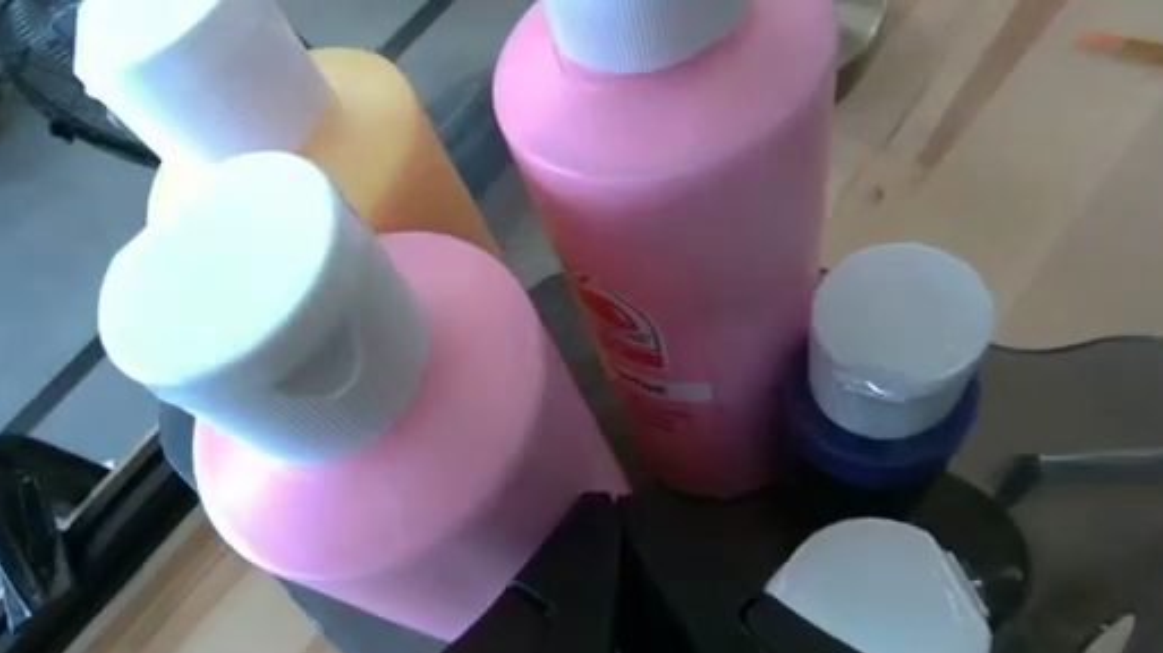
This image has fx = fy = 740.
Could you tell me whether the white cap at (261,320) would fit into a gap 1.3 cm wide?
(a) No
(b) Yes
a
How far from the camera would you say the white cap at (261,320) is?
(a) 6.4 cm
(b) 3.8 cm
a
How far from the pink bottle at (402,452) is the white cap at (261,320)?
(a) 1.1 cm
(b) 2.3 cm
b
